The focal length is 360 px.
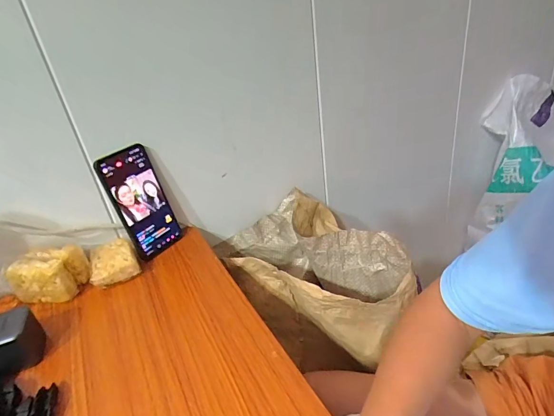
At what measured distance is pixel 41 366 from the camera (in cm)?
40.4

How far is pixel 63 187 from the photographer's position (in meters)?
0.510

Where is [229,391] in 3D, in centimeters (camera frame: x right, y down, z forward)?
(-4.6, 18.0, 34.9)

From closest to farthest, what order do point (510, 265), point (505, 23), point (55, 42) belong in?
point (510, 265)
point (55, 42)
point (505, 23)

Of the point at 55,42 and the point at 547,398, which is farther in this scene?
the point at 55,42

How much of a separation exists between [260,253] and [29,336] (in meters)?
0.364

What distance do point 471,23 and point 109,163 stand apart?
0.716 m

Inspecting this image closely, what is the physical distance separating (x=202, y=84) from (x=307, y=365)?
473mm

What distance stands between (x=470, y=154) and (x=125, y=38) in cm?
85.8

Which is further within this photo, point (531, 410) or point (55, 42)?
point (55, 42)

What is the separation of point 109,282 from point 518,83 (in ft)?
3.206

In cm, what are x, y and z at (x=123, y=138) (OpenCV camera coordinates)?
(-29.9, -13.5, 69.4)

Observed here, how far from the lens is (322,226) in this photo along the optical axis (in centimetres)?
65.6

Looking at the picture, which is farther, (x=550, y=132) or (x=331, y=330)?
(x=550, y=132)

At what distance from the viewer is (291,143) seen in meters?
0.632

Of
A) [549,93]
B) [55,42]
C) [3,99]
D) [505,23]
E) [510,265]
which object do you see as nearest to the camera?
[510,265]

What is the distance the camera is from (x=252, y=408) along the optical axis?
33.1 cm

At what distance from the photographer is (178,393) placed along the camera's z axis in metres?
0.354

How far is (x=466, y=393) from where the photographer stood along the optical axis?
0.474 metres

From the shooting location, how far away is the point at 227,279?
492mm

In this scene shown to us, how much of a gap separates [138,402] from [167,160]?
464 mm

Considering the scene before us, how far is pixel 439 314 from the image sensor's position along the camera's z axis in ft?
1.059

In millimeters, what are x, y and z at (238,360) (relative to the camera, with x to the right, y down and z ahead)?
(-42, 162, 379)
